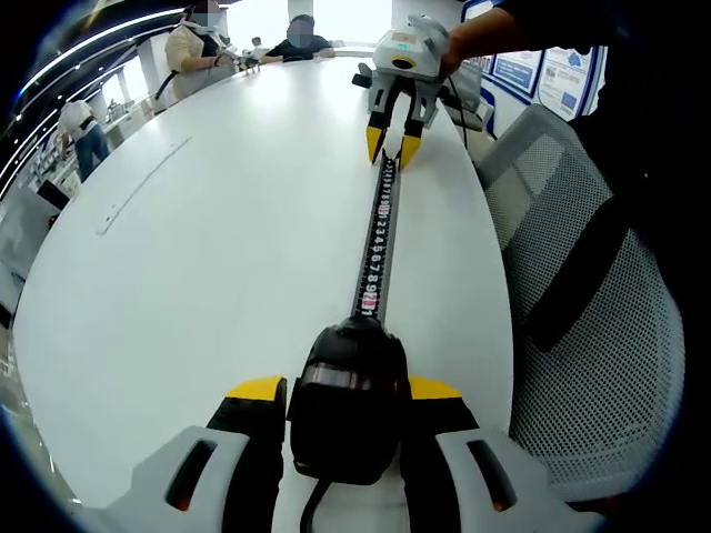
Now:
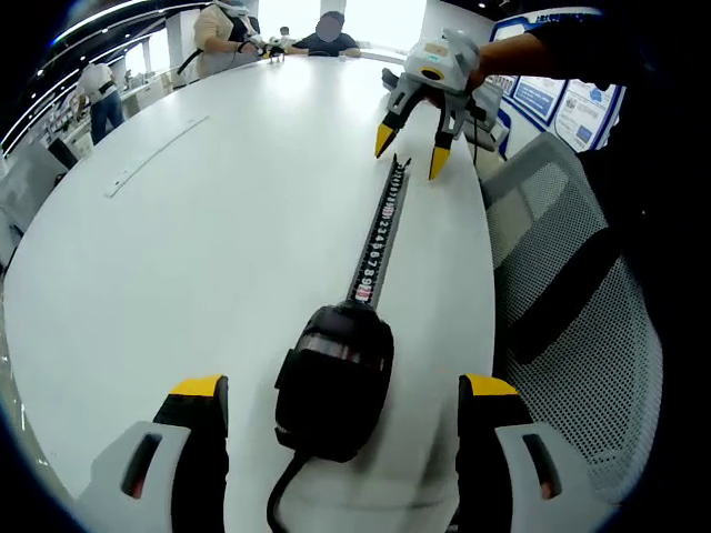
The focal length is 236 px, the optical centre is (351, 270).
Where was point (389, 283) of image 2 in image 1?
[395, 286]
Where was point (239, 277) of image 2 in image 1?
[240, 300]
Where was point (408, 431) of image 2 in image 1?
hidden
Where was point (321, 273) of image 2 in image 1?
[323, 285]
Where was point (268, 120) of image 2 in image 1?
[250, 133]
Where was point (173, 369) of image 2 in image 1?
[188, 402]
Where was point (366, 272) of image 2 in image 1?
[369, 278]
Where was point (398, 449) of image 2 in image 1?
hidden
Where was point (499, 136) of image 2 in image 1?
[485, 115]
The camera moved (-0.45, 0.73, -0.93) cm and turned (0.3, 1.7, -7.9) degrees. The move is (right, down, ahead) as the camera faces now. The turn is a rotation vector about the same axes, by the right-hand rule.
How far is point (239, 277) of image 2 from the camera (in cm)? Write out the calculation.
In image 1: (240, 300)
Lens distortion: too large to triangulate
Estimated depth ≈ 19.5 cm
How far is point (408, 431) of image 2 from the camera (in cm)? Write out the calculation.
In image 1: hidden, so can't triangulate
Estimated depth ≈ 14.3 cm
